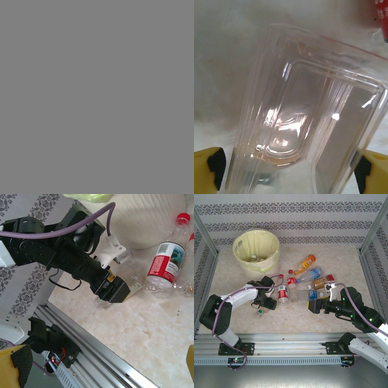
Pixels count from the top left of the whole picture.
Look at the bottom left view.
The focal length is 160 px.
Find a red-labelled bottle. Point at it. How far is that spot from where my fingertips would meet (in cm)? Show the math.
Where the fingertips would meet: at (109, 352), depth ≈ 9.3 cm
Red-labelled bottle: at (165, 264), depth ≈ 35.4 cm
Forward = object depth - fingertip depth = 35.4 - 9.3 = 26.1 cm
Right of the fingertips ≈ 12.8 cm
Down from the fingertips ≈ -9.7 cm
Distance = √(forward² + right² + down²) = √(26.1² + 12.8² + (-9.7)²) = 30.6 cm
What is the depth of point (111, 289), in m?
0.354
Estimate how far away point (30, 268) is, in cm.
73.1
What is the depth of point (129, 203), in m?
0.347
